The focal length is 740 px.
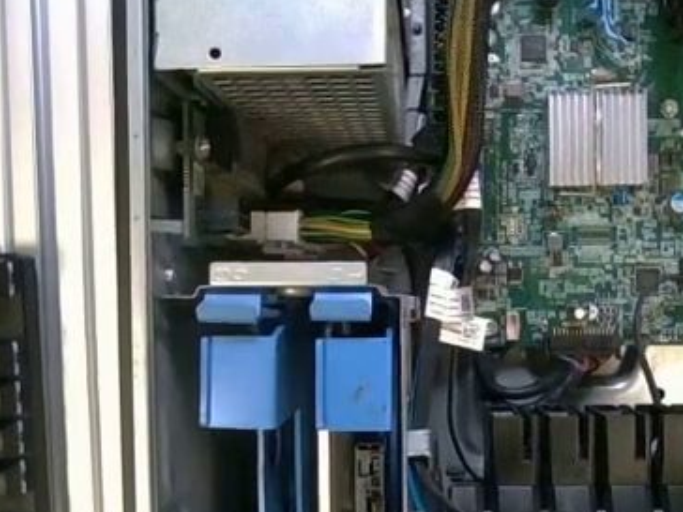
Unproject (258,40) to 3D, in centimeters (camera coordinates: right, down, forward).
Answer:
(-2.2, -5.7, 20.5)

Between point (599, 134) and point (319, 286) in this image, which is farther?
point (599, 134)

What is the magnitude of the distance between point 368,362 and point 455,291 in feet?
0.280

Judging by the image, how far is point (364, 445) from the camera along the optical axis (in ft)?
0.689

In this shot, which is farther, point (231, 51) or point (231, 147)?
point (231, 147)

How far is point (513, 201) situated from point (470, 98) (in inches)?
3.40

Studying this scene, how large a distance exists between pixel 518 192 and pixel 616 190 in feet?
0.146

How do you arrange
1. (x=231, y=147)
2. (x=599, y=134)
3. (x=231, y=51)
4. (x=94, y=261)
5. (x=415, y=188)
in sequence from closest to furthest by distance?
1. (x=231, y=51)
2. (x=231, y=147)
3. (x=599, y=134)
4. (x=415, y=188)
5. (x=94, y=261)

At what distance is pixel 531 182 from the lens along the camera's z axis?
0.339m

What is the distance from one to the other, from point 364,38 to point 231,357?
9.4 centimetres

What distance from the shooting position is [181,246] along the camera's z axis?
221 millimetres

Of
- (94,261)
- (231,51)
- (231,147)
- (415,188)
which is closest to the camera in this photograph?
(231,51)

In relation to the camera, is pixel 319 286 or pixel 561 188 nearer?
pixel 319 286

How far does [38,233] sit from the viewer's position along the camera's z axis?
1.277 ft

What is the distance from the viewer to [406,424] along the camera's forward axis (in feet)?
0.692

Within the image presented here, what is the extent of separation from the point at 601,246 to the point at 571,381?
6.4 cm

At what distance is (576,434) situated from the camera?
10.18 inches

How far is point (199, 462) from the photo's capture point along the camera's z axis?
0.753ft

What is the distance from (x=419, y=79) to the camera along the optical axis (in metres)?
0.330

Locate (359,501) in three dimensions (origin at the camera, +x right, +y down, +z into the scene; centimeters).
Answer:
(0.5, 7.1, 20.9)

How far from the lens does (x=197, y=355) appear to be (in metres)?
0.226

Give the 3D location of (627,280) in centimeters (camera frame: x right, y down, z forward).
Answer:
(13.2, 1.1, 33.2)
